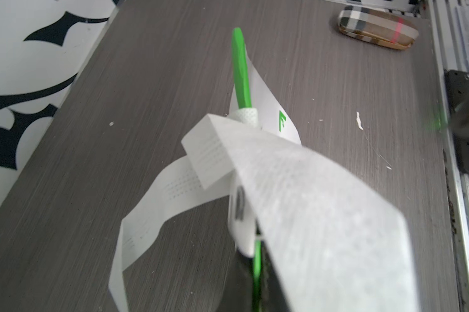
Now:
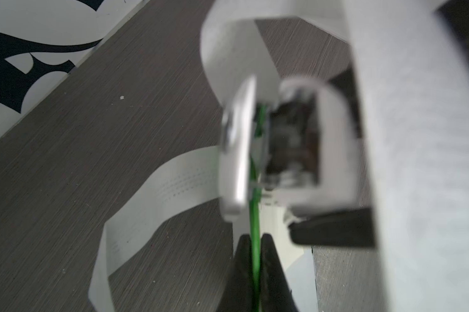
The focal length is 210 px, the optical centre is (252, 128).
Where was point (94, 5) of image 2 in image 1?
[58, 41]
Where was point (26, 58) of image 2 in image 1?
[5, 114]
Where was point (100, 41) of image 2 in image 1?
[75, 76]
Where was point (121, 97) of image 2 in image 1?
[111, 123]
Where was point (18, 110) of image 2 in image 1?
[14, 167]
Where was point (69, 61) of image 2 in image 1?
[50, 105]
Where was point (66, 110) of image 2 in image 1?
[60, 153]
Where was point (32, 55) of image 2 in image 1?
[10, 109]
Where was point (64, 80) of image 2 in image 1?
[51, 125]
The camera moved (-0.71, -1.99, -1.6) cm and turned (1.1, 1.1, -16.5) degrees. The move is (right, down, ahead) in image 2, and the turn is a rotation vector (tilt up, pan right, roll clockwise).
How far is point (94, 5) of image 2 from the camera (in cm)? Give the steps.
In image 1: (58, 41)
Lens distortion: small, but non-square pixels can throw off triangulation
Estimated depth: about 40.7 cm
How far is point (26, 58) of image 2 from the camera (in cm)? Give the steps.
In image 1: (5, 114)
Lens distortion: small
With the camera's turn undone = (5, 114) rotated by (-1.1, -1.1, 16.5) degrees = (10, 46)
Disparity in x = 10 - 26 = -16 px
Pixels from centre = 10 - 252 = -242 px
Depth = (focal length * move right - pixels from centre * move ahead) / disparity = (210 * (-0.71) - (-242) * (-1.6)) / (-16) = (-149.1 - 387.2) / (-16) = -536.3 / (-16) = 33.5 cm
